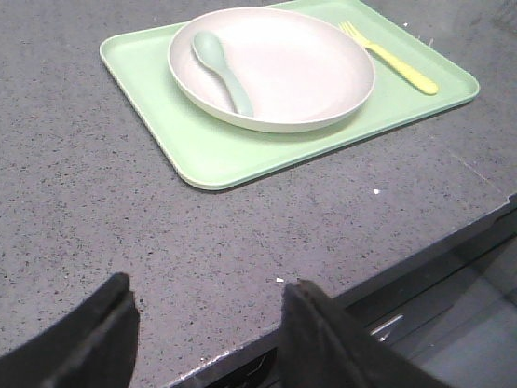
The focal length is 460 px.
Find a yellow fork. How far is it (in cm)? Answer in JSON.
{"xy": [425, 84], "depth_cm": 52.2}
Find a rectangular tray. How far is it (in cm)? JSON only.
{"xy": [213, 154], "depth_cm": 42.7}
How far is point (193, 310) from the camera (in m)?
0.323
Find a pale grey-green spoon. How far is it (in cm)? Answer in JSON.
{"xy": [207, 47], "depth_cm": 51.2}
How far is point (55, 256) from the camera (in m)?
0.346
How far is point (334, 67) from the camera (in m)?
0.531
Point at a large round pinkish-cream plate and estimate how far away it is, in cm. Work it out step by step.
Position in the image: (305, 74)
Edges: (168, 51), (371, 89)
Size in the image = √((371 - 168)² + (89 - 51)²) = 207 px
True size ≈ 21.6 cm
Depth = focal length × true size / size in the image = 460 × 21.6 / 207 = 48.0 cm
